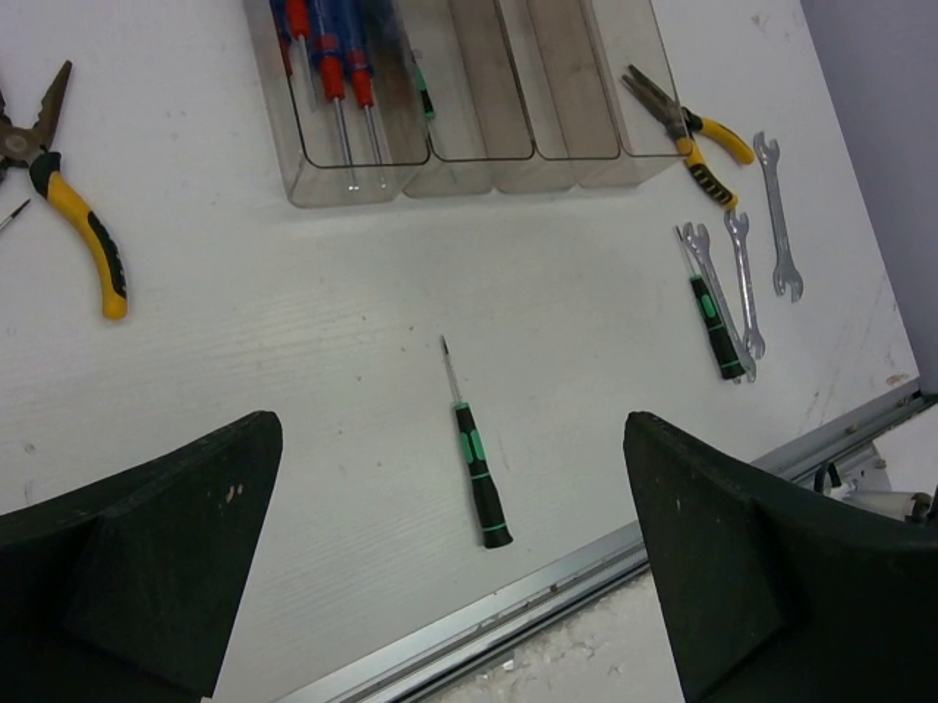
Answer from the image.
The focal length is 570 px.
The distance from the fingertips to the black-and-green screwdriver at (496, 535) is 244 mm.
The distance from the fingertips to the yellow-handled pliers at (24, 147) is 296 mm.
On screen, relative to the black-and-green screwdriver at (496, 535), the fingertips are higher.
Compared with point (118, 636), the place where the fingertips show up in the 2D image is higher.
